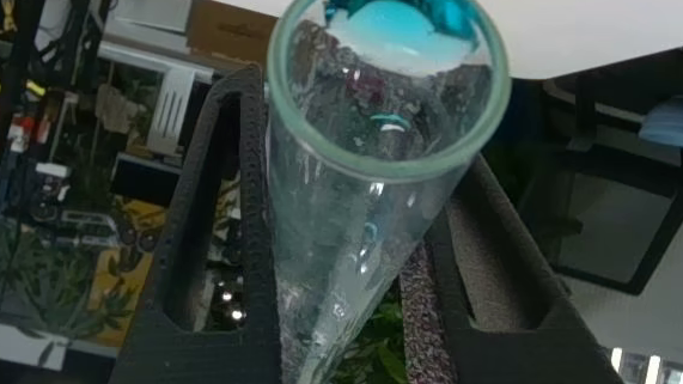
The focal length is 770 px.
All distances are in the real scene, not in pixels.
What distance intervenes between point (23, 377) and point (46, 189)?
1.144 meters

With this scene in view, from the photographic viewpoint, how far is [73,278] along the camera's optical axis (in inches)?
118.30

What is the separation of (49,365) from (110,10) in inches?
63.25

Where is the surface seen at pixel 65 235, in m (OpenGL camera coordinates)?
(-0.985, -0.154, -2.681)

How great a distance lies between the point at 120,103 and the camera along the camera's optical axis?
114.37 inches

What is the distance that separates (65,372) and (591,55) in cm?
330.4

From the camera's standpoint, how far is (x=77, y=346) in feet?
10.726

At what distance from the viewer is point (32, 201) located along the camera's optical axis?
2544 millimetres

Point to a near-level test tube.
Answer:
(372, 175)

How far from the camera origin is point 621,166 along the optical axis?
215.8 centimetres

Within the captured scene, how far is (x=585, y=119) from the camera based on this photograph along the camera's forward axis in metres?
1.993

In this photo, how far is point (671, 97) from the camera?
1948mm

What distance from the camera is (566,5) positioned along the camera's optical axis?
1.086ft

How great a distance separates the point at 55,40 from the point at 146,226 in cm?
93.2

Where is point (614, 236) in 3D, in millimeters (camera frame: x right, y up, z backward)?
(787, -123, -2362)
